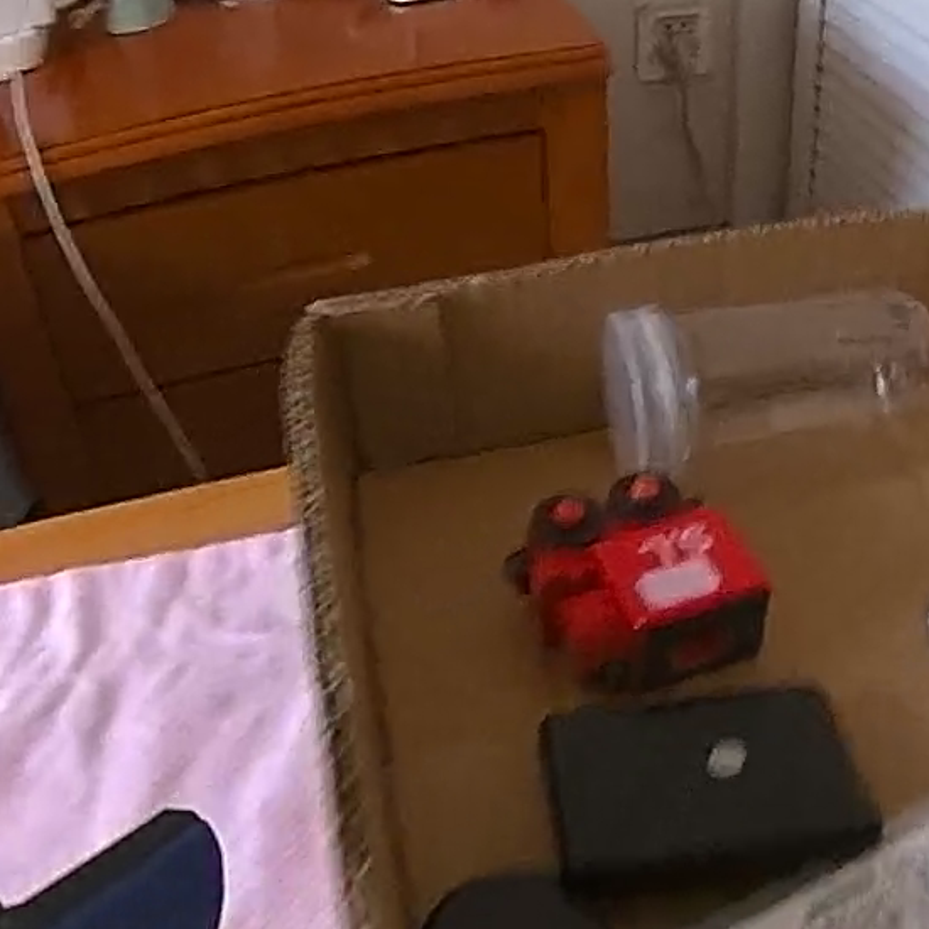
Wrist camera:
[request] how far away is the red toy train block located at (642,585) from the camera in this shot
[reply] The camera is 29.7 centimeters from the red toy train block located at (642,585).
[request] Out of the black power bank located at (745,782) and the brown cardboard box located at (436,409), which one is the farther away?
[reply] The brown cardboard box.
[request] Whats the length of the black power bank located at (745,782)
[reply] It comes to about 6.7 centimeters.
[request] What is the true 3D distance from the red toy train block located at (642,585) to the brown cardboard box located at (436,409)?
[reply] Around 10.2 centimeters, point to point.
